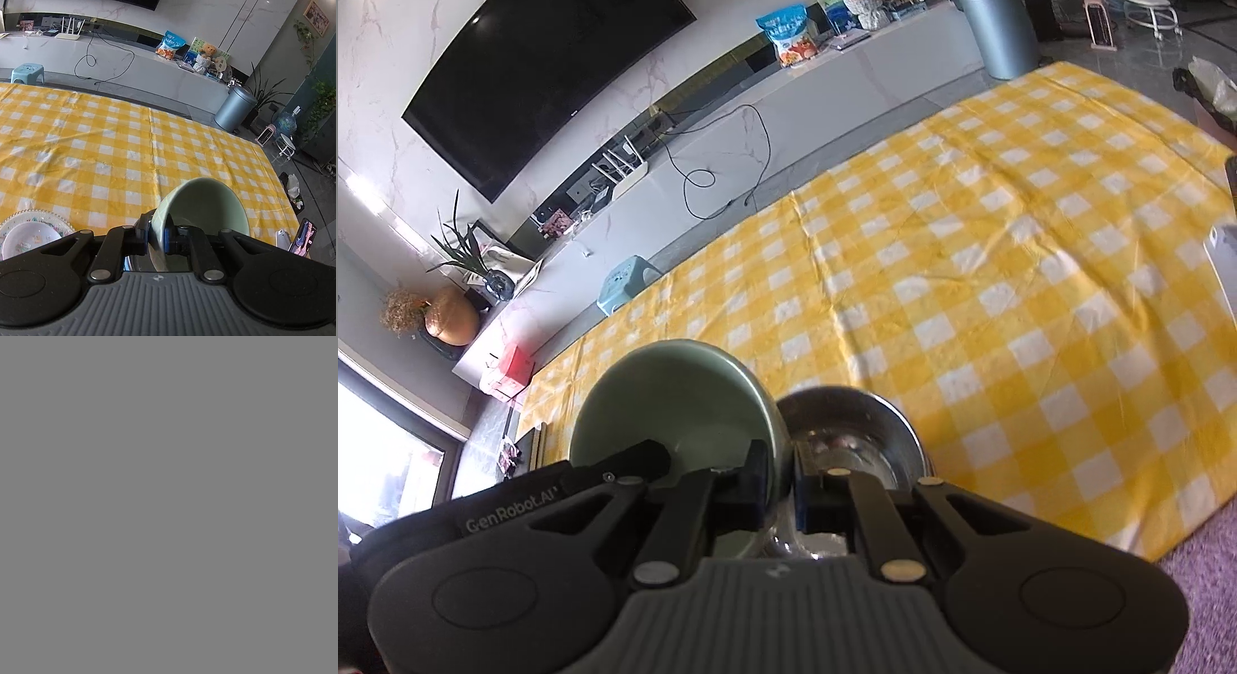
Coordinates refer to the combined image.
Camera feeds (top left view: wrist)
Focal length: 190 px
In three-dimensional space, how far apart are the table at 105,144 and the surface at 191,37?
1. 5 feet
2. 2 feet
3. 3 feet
1
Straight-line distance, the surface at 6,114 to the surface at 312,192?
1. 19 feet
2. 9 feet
2
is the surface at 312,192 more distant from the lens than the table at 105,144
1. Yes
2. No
1
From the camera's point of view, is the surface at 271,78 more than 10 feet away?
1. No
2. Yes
1
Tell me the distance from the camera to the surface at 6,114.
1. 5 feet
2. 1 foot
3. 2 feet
2
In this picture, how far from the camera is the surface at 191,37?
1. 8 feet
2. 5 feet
2
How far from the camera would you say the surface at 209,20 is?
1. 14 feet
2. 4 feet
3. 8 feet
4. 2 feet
2
